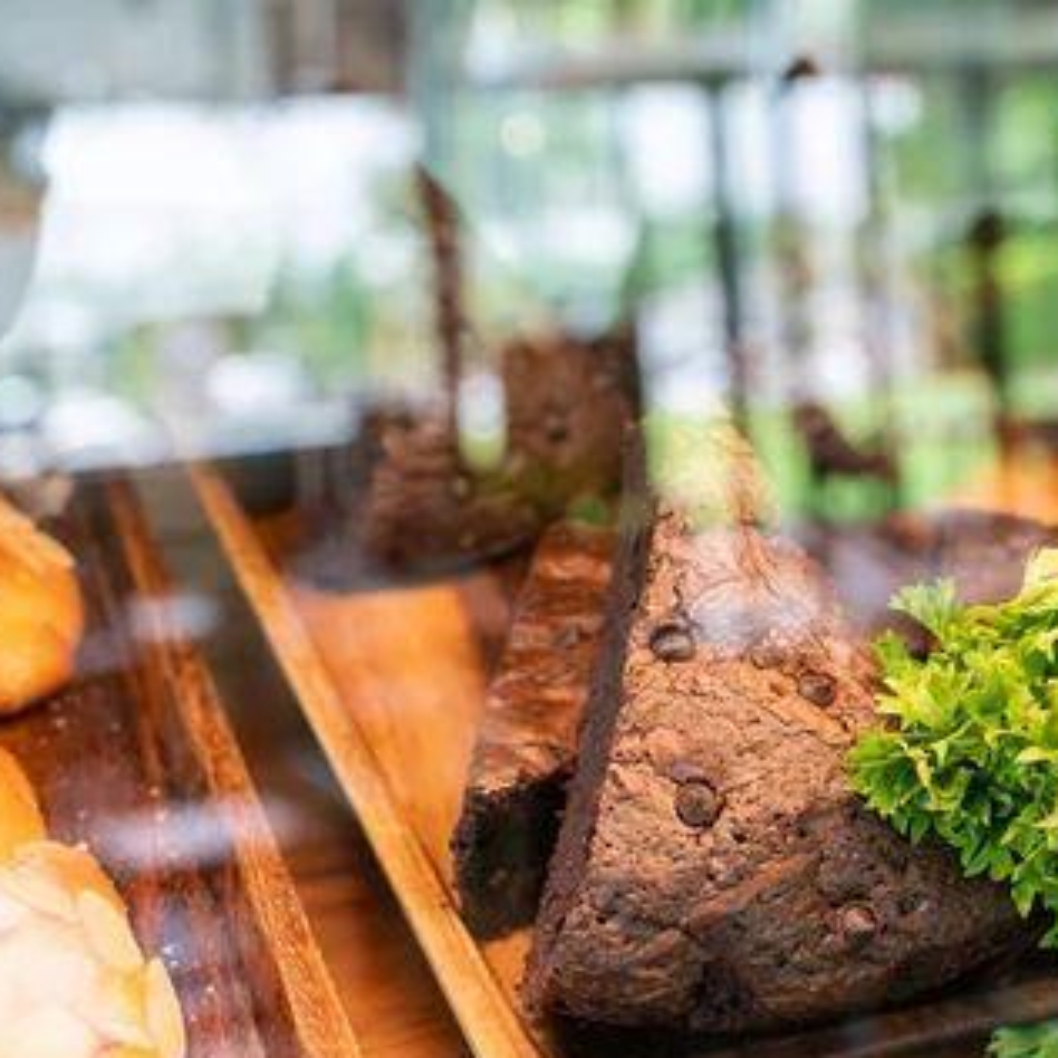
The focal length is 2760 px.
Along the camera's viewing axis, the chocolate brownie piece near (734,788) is 463 millimetres out.
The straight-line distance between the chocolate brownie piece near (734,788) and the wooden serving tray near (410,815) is 100 millimetres.
